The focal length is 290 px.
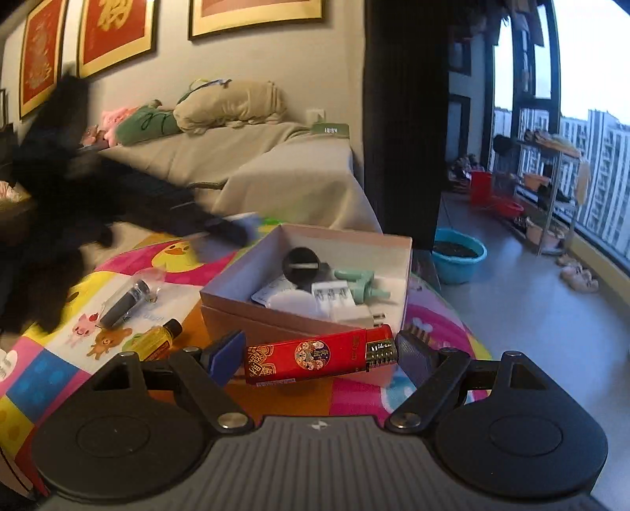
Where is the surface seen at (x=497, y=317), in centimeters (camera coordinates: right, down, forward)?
(82.5, 23.6, 116.2)

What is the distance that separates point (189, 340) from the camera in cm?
30.1

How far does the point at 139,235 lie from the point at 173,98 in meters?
0.883

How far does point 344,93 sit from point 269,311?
1227 mm

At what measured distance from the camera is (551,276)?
4.706 ft

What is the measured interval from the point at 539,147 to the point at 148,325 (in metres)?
2.437

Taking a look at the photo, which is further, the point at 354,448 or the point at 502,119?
the point at 502,119

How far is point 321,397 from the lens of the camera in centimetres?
24.3

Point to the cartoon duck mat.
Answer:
(118, 291)

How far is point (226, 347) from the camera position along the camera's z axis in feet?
0.355

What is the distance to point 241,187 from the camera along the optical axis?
55.9cm

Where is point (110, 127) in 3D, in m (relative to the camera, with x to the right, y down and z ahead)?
(-1.134, -0.751, 1.151)

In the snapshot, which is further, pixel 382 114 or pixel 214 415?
pixel 382 114

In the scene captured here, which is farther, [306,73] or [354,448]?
[306,73]

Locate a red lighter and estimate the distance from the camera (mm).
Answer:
[315,356], 119 mm

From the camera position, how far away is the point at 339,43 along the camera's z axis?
3.393 feet

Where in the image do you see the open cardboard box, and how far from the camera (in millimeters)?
(276, 315), 247 millimeters

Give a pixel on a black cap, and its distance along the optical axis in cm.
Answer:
(173,327), 29.2 cm

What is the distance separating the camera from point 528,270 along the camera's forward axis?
150.8 centimetres

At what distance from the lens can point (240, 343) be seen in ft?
0.397

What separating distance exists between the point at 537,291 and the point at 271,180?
1.548 meters
